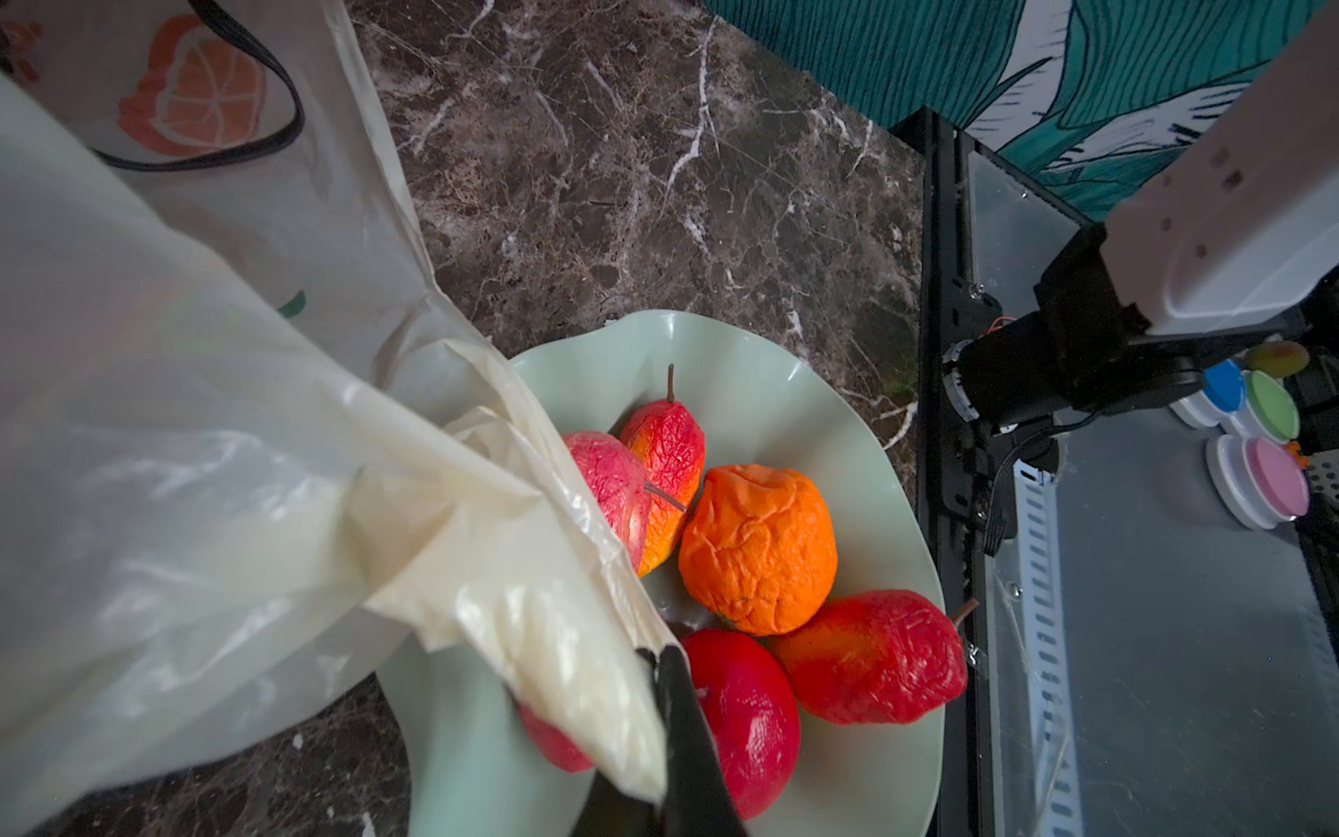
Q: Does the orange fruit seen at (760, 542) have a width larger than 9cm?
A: No
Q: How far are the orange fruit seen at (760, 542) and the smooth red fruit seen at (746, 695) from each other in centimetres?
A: Approx. 5.2cm
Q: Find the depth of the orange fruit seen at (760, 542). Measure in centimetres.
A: Approx. 18.7cm
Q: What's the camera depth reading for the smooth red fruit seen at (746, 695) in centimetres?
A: Approx. 17.4cm
